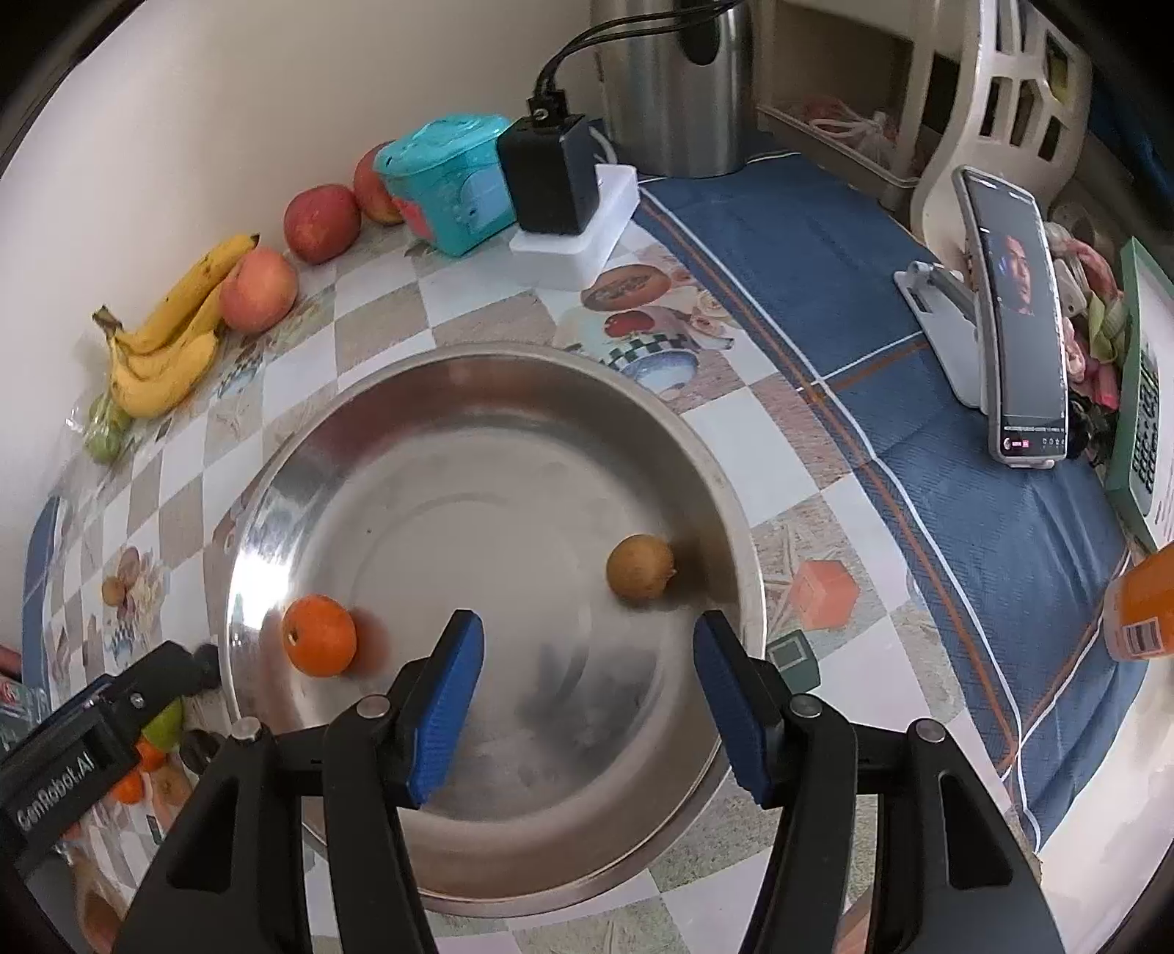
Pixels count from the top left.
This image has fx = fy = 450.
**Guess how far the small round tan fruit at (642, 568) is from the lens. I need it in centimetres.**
15.8 cm

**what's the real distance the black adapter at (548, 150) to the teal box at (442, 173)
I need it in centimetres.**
8.6 cm

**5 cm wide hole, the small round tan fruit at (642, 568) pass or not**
yes

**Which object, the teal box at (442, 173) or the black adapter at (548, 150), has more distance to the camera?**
the teal box

